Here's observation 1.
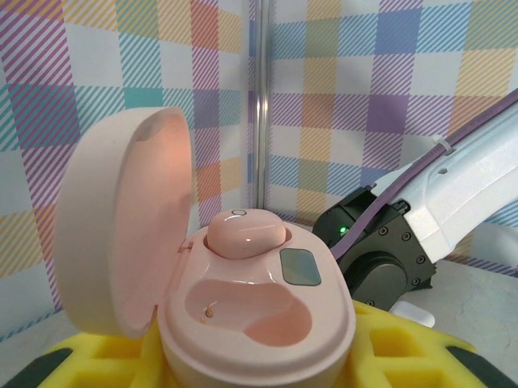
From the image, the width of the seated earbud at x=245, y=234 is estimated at 21 millimeters.
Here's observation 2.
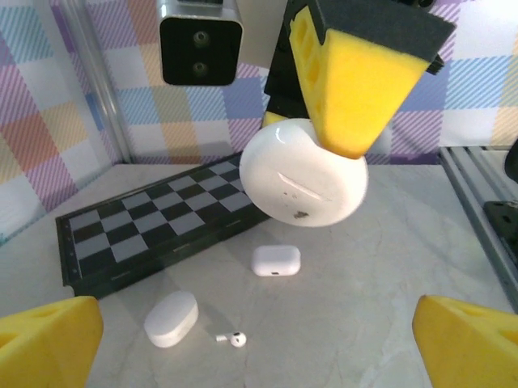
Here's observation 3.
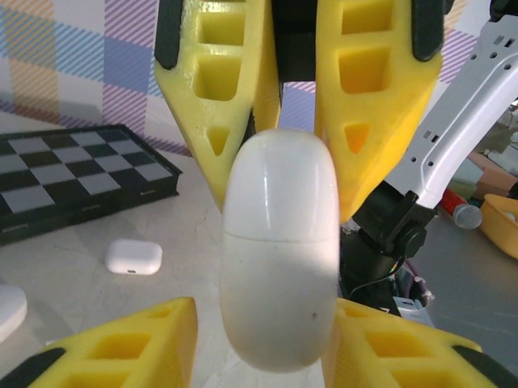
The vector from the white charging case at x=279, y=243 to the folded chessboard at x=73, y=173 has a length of 425 millimeters.
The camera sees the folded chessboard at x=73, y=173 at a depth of 411 millimeters.
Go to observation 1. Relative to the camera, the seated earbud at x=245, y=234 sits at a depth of 81 millimeters.
